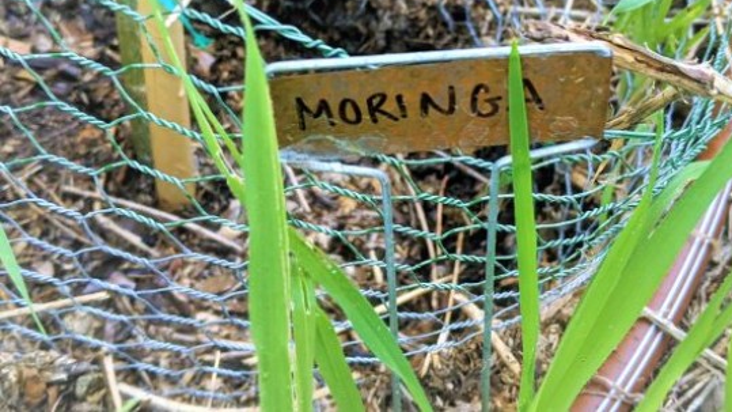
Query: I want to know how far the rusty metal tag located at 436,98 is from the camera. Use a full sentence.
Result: The camera is separated from the rusty metal tag located at 436,98 by 0.365 m.
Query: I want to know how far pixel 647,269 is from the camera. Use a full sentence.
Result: The camera is separated from pixel 647,269 by 0.372 m.
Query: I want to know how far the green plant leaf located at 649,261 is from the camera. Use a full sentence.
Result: The camera is separated from the green plant leaf located at 649,261 by 0.372 m.
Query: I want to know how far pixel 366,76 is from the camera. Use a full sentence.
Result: The camera is separated from pixel 366,76 by 0.359 m.
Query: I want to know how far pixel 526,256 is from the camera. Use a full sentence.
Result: The camera is separated from pixel 526,256 by 0.372 m.
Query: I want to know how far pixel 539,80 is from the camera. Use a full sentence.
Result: The camera is separated from pixel 539,80 by 0.366 m.
